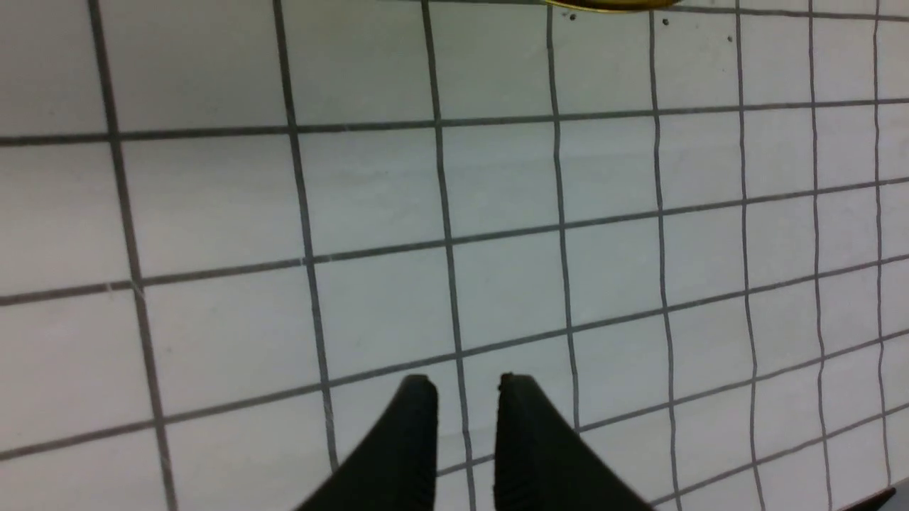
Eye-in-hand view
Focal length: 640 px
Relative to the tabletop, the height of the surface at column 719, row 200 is 0 mm.
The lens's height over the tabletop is 197 mm.
